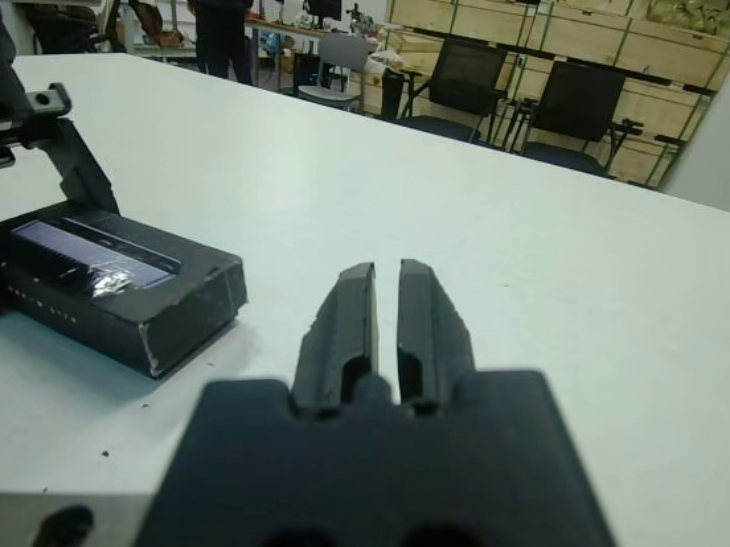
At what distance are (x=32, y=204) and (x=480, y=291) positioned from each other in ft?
0.97

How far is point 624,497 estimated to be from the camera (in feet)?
0.46

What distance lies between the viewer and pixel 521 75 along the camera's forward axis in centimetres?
269.2

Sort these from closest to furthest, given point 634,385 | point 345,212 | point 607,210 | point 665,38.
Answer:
point 634,385 < point 345,212 < point 607,210 < point 665,38

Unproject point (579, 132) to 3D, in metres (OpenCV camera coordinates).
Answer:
(1.348, -0.884, 2.422)

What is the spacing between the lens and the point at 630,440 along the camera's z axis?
164 millimetres

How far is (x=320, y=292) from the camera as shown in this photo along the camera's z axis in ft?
0.74

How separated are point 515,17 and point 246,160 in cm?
298.9

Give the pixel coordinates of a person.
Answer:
(220, 1)

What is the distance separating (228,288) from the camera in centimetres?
18.2

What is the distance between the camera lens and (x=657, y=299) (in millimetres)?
275

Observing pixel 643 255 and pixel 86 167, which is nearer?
pixel 86 167

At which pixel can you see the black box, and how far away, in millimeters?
(175,324), 158 millimeters

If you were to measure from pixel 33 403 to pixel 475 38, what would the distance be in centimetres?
330.7

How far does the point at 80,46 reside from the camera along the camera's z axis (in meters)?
2.65

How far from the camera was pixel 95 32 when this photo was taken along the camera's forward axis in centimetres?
262.8

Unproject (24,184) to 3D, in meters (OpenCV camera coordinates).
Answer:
(-0.239, -0.063, 0.286)

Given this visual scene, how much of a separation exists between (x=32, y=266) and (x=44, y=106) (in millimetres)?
87

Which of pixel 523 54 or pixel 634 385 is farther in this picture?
pixel 523 54
